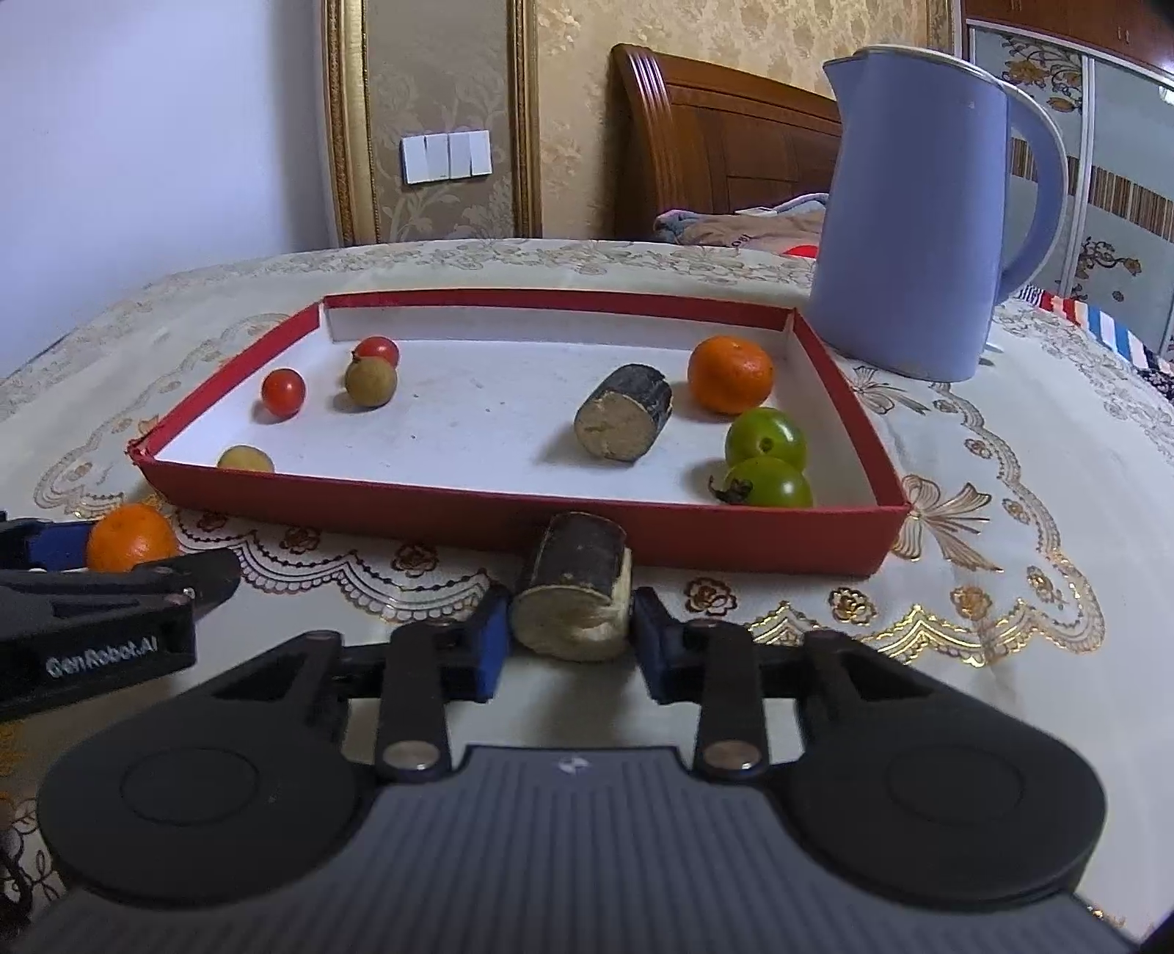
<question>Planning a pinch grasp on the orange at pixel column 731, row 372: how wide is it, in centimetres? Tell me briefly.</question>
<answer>4.4 cm wide.</answer>
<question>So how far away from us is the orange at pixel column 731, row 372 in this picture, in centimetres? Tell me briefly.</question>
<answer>25.4 cm.</answer>
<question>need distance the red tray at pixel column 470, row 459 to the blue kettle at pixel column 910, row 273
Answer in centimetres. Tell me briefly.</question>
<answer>Straight line: 30.5 cm.</answer>
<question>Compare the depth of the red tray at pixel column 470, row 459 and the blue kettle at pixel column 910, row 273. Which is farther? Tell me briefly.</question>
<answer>The farther one is the blue kettle.</answer>
